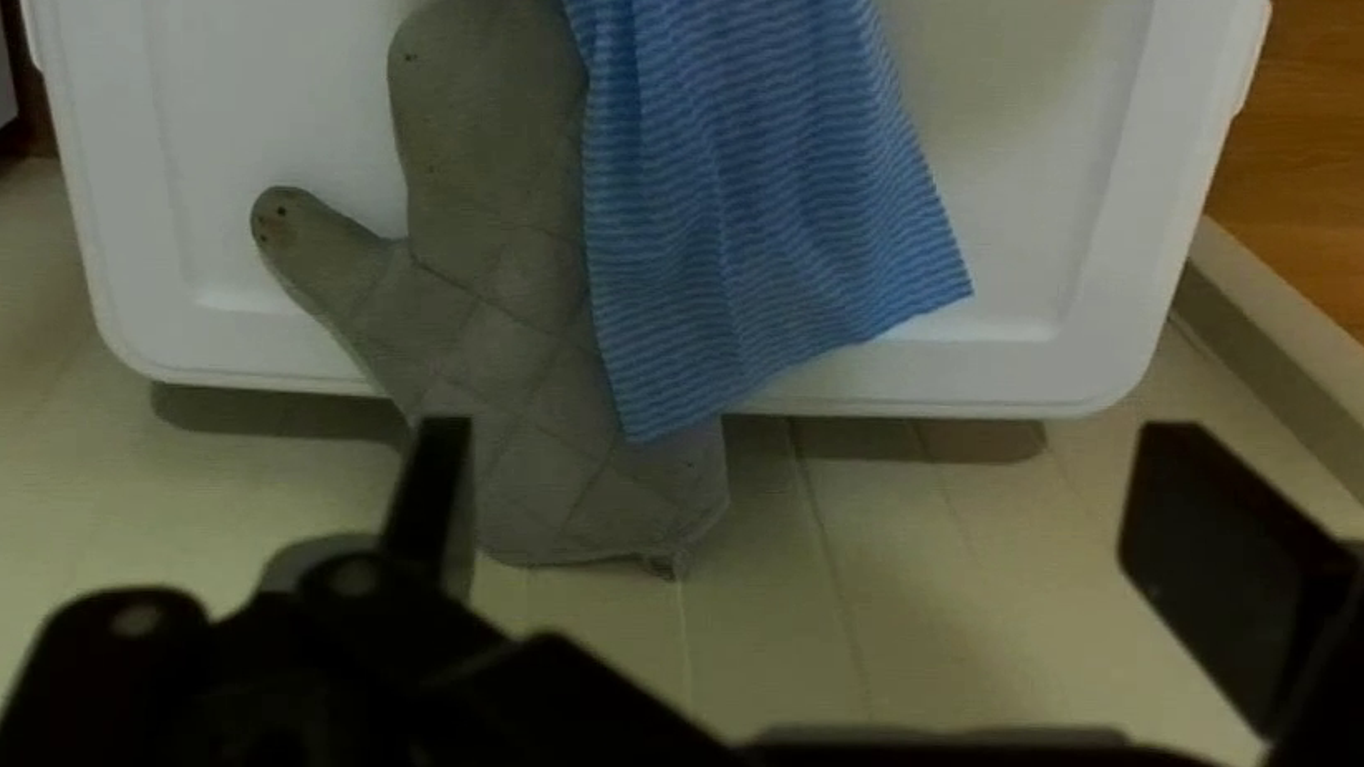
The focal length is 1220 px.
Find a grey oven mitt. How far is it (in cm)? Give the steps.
Pixel: (488, 289)
Edges: (388, 74), (577, 564)
Span in pixels = √((577 − 388)² + (564 − 74)²) = 525 px
Actual span ≈ 27.3 cm
Depth = focal length × actual span ÷ span in pixels = 1220 × 27.3 ÷ 525 = 63.4 cm
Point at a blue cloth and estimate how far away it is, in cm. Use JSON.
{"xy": [751, 120], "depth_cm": 56.3}
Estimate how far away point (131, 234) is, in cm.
62.0
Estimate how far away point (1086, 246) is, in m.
0.617
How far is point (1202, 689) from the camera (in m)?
0.605
